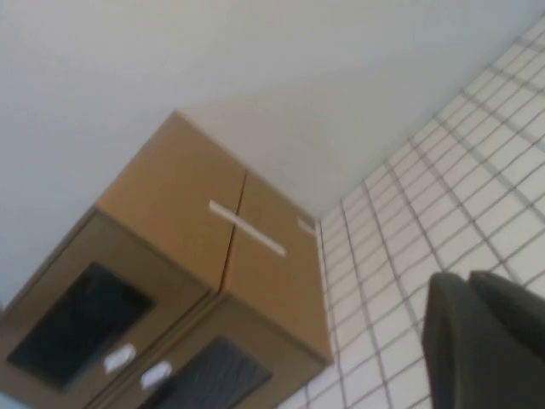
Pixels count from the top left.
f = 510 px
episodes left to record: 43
[request] From where the camera sits, does pixel 203,124 lie nearer than pixel 505,192?
[reply] no
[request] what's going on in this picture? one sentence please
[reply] a tilted view of brown box-like shapes with dark panels on their fronts, next to a white surface marked with a grid and a plain pale wall behind.
[request] The pale wall seen at 255,68 or the boxes seen at 213,256, farther from camera?
[reply] the pale wall
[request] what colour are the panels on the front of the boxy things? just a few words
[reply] very dark, nearly black
[request] Tell me the distance from the viewpoint to pixel 108,366. Use cm.
[reply] about 48.8 cm
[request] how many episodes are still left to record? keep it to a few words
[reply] 43 episodes
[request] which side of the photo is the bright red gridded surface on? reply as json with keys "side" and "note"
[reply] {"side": "right", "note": "the gridded surface is white, not red"}
[request] Depth reading at pixel 177,48 in cm?
[reply] about 62.0 cm
